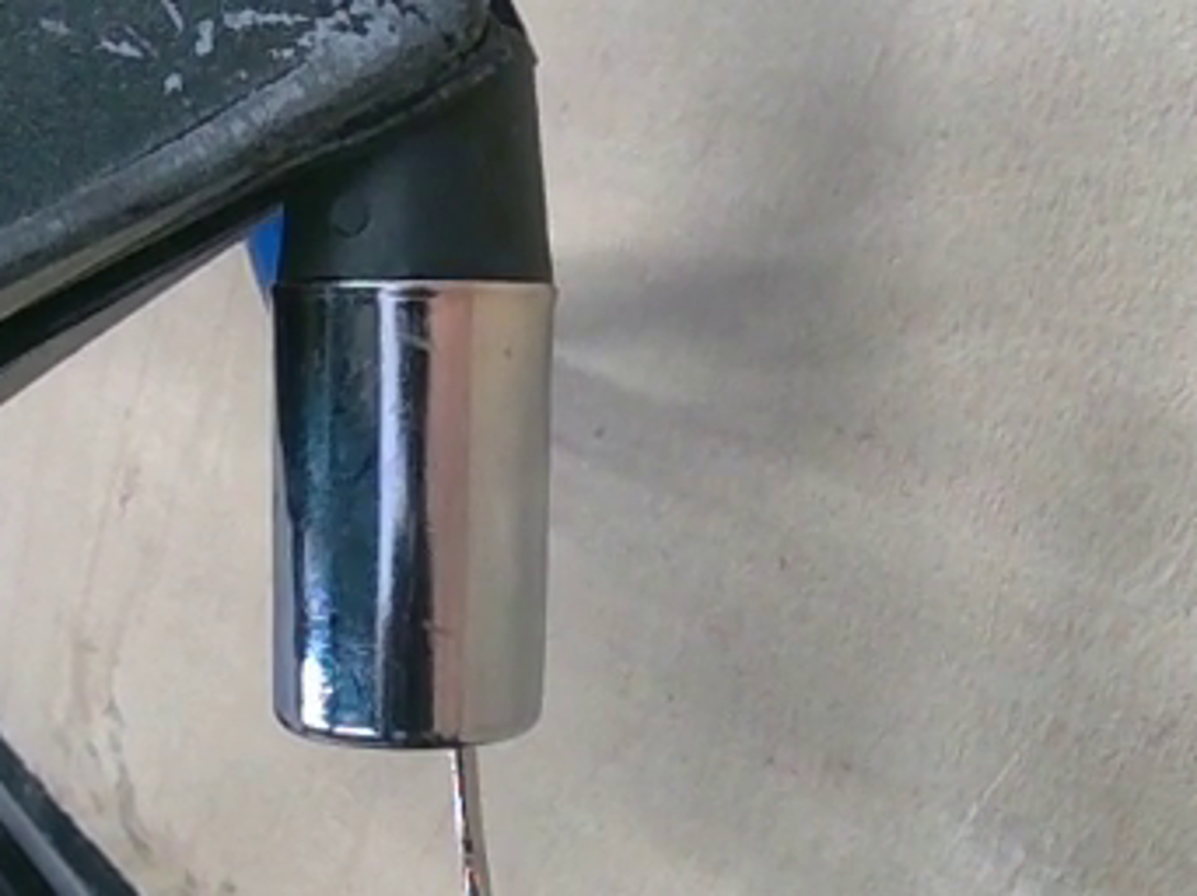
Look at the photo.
To grasp the chrome cylinder, the gripper must open about 2.3 cm.
Taking its longest dimension, the chrome cylinder measures about 3.8 cm.
Seen from the camera, the chrome cylinder lies at a depth of 12.2 cm.
